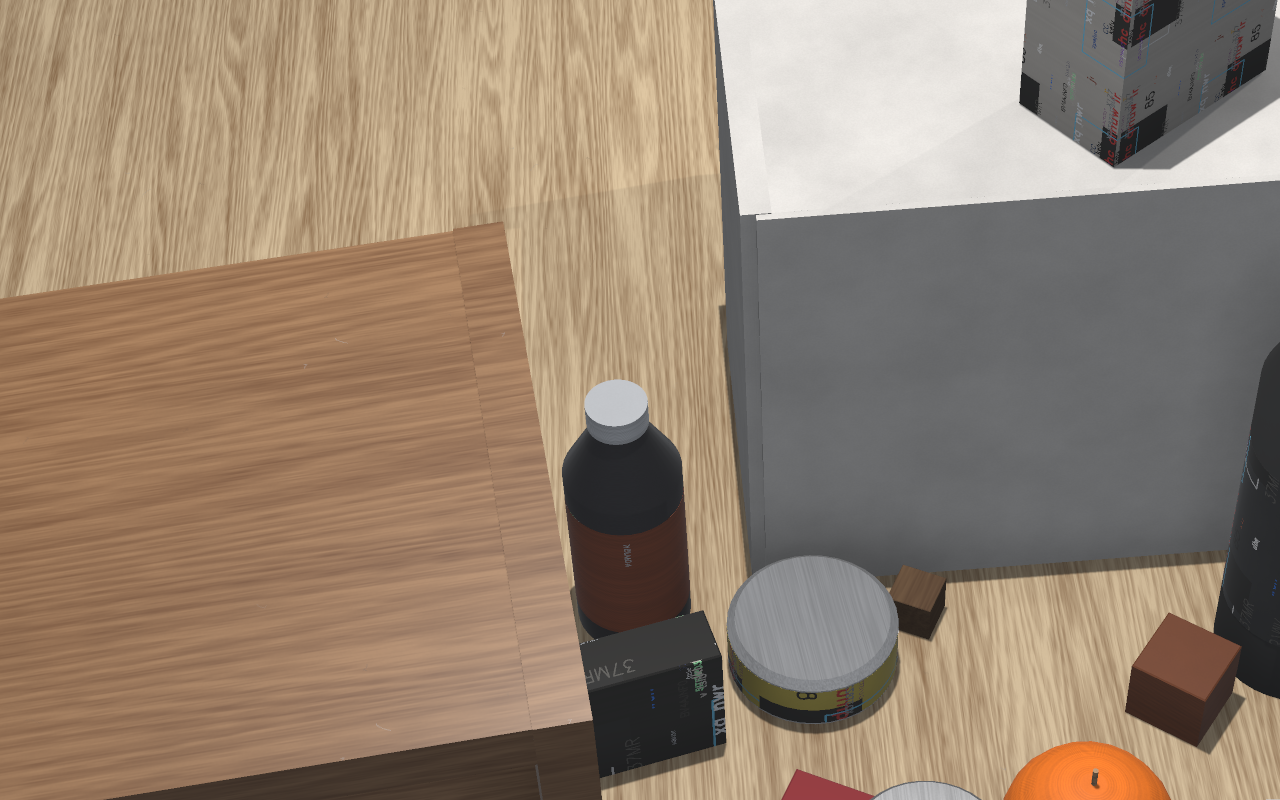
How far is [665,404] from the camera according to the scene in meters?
1.38

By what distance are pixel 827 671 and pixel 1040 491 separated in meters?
0.14

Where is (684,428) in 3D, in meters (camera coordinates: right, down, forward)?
(0.024, 0.016, 1.364)

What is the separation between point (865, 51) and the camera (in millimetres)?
1173

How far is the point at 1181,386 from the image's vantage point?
3.912 feet

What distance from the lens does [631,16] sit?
1611 millimetres

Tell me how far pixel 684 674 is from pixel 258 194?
19.57 inches

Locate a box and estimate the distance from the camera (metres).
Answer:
(655,692), 1.174 metres

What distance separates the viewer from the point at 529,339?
4.650 ft

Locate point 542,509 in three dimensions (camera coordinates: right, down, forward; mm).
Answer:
(-31, 34, 783)

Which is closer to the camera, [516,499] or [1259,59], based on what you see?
[516,499]

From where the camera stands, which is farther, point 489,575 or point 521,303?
point 521,303

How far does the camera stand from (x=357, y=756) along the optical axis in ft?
2.37

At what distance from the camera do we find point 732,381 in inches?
53.83

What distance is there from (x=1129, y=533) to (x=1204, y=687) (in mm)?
115

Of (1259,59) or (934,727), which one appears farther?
(934,727)

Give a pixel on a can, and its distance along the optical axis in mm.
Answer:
(812, 639), 1218 mm

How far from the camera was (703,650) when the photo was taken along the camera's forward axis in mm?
1171

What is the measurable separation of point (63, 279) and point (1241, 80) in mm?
706
